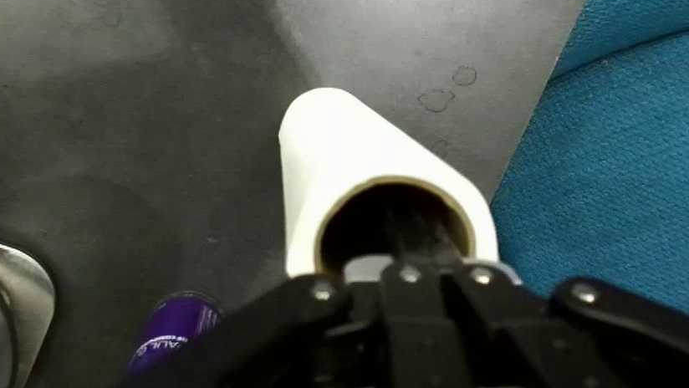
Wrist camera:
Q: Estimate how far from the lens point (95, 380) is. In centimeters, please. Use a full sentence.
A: In this image, the depth of point (95, 380) is roughly 38.6 cm.
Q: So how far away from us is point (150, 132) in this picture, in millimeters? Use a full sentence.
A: From the viewpoint of this photo, point (150, 132) is 348 mm away.
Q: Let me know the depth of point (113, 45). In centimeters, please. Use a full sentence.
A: In this image, the depth of point (113, 45) is roughly 33.4 cm.
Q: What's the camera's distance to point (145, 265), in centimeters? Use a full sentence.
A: The camera is separated from point (145, 265) by 36.9 cm.
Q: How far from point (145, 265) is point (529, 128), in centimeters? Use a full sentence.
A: The estimated distance from point (145, 265) to point (529, 128) is 66.7 cm.
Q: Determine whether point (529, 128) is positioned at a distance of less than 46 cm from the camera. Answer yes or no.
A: no
